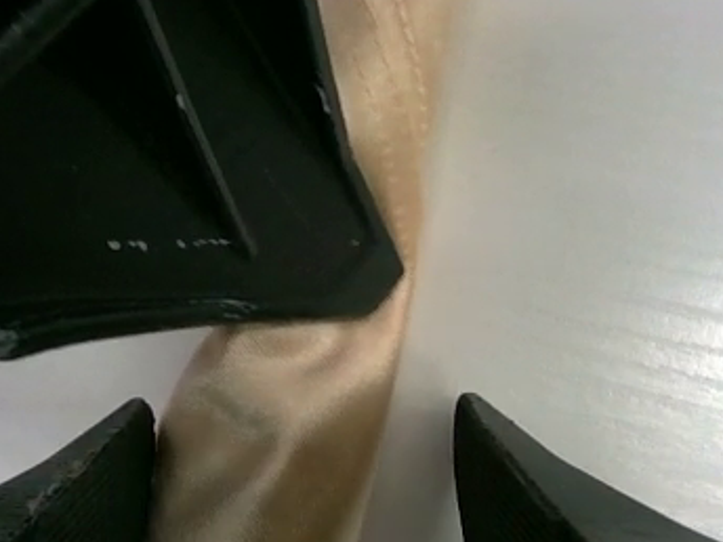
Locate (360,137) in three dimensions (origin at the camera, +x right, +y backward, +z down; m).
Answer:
(0.000, -0.152, -0.024)

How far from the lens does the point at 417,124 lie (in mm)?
157

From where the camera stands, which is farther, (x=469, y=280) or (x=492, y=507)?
(x=469, y=280)

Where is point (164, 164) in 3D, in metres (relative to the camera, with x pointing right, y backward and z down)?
(-0.025, -0.105, -0.014)

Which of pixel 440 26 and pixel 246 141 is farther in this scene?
pixel 440 26

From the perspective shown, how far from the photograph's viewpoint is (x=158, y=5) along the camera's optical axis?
0.097 m

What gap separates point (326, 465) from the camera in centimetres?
14.5

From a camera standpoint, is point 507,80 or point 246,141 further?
point 507,80

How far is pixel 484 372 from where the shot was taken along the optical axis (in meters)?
0.154

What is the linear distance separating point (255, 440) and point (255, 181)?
50 mm

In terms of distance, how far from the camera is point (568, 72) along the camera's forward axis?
0.161 meters

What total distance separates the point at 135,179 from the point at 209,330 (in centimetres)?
7.0

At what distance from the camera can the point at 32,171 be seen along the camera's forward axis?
89 mm

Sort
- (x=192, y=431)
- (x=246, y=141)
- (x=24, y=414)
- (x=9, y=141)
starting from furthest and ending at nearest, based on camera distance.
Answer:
1. (x=24, y=414)
2. (x=192, y=431)
3. (x=246, y=141)
4. (x=9, y=141)

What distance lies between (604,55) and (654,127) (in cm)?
1.7

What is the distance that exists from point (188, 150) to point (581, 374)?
0.083 m

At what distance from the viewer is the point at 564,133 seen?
0.159 meters

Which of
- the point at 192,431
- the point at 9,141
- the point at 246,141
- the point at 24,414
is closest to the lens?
the point at 9,141

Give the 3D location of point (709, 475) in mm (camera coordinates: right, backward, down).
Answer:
(59, -143, 35)

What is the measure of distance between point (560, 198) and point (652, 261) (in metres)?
0.020

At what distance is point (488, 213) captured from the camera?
0.523 ft

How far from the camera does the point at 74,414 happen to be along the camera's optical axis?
6.74 inches
